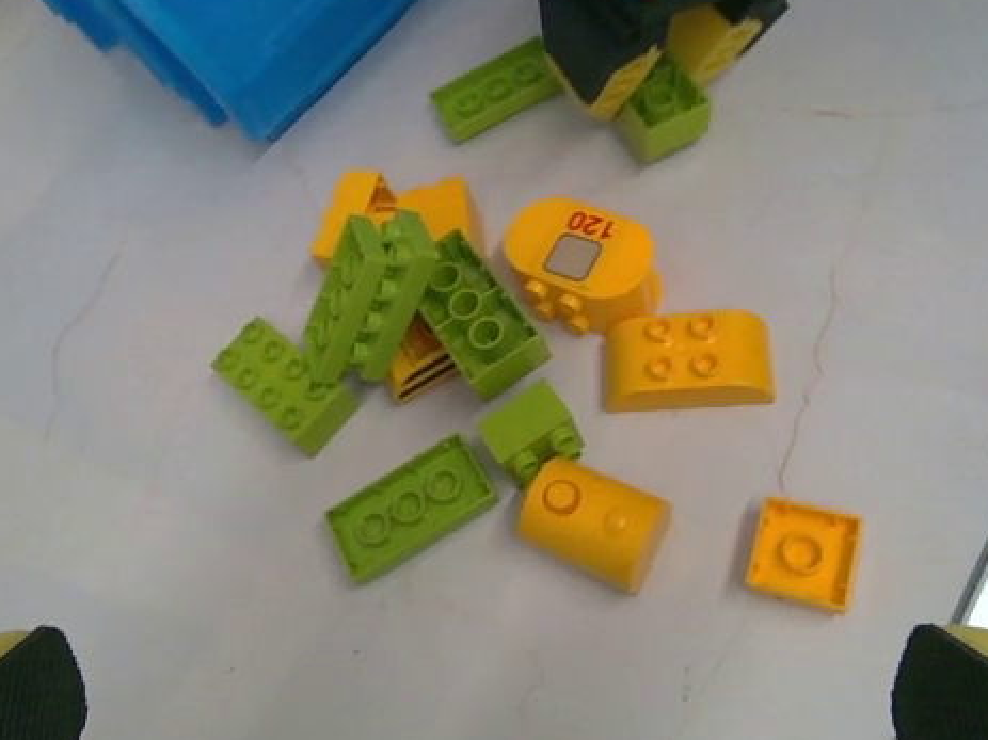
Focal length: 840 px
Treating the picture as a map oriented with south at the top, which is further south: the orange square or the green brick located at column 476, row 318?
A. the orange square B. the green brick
B. the green brick
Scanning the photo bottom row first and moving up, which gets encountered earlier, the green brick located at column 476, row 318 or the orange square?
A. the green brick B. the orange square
B. the orange square
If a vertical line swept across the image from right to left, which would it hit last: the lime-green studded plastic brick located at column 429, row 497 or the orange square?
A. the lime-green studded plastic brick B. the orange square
A. the lime-green studded plastic brick
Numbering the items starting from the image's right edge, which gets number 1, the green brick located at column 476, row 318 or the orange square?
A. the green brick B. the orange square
B. the orange square
